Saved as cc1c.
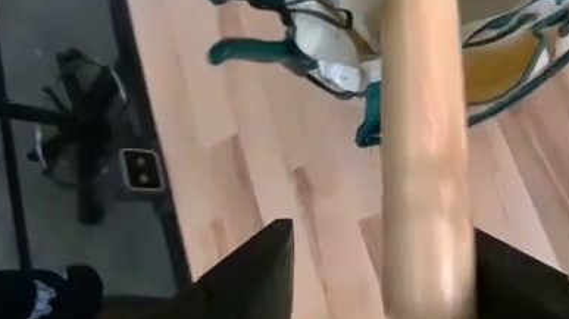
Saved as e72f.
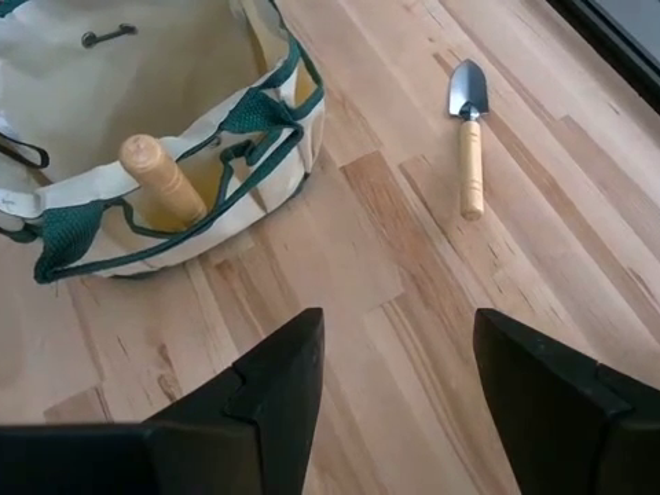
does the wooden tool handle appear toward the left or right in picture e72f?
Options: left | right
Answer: left
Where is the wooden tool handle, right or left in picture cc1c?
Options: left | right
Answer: right
